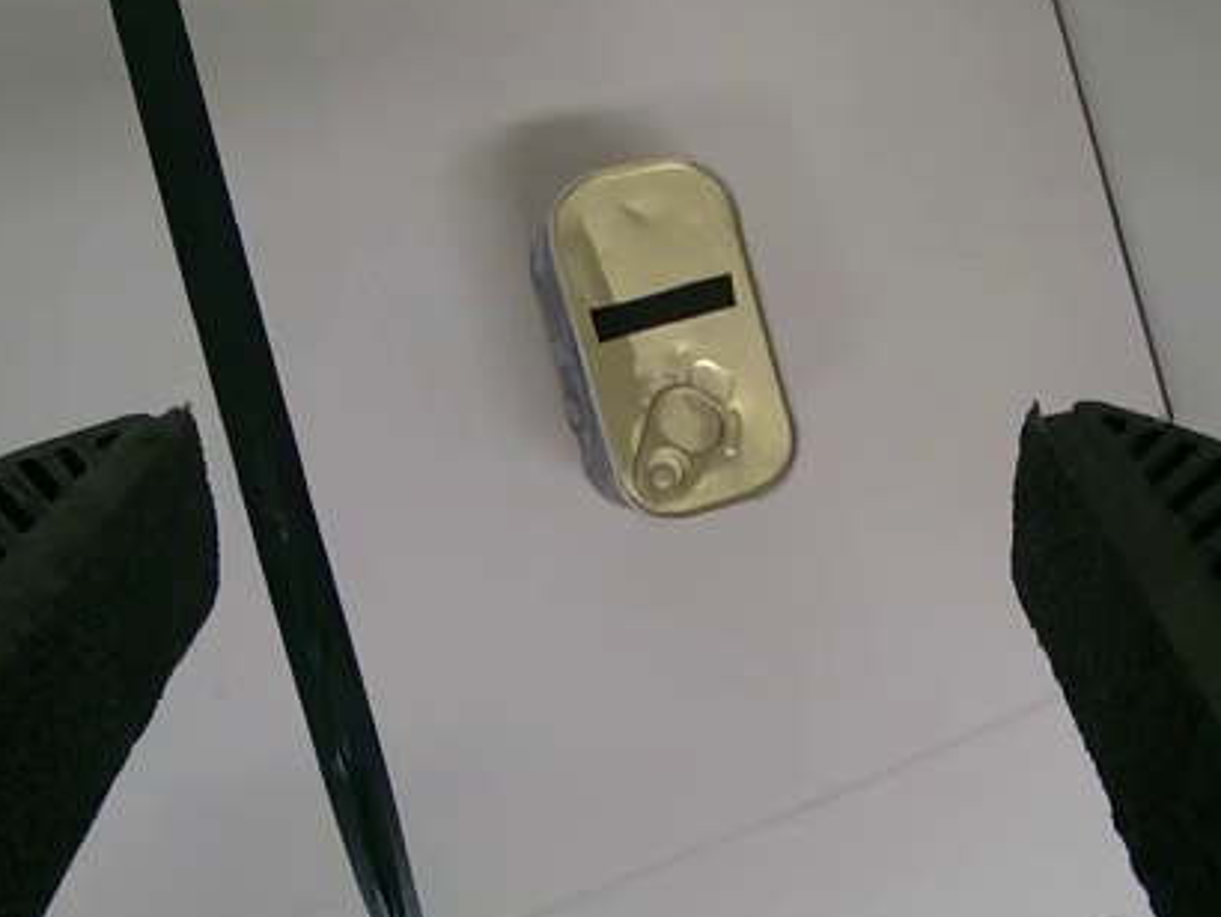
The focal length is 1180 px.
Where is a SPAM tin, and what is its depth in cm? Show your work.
Position in the image: (674, 337)
Endpoints: (613, 169), (707, 510)
Span in the image = √((707 − 613)² + (510 − 169)²) = 354 px
Physical span ≈ 9.9 cm
Depth = focal length × physical span ÷ span in the image = 1180 × 9.9 ÷ 354 = 33.0 cm
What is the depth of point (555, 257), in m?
0.33
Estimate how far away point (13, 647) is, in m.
0.08
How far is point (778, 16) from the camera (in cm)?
40.4
